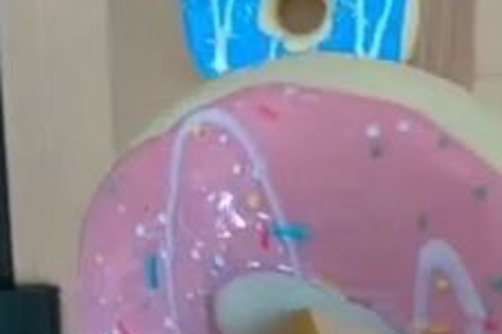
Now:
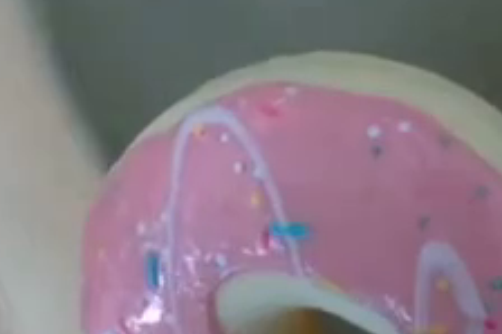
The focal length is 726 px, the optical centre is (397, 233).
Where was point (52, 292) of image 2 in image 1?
out of view
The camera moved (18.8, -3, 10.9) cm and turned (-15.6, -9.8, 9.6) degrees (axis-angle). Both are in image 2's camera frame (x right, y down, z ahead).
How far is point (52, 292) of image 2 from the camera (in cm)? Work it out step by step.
Same point in image 1: out of view, so can't triangulate
Depth by eye ≈ 18.7 cm
